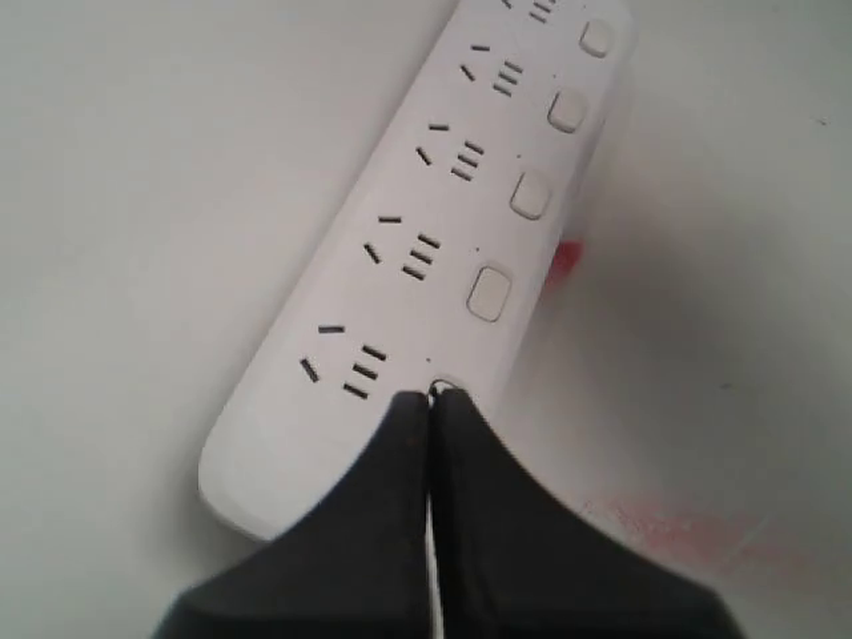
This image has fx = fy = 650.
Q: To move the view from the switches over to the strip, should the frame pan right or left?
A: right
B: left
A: B
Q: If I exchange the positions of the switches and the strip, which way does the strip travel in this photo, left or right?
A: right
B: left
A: A
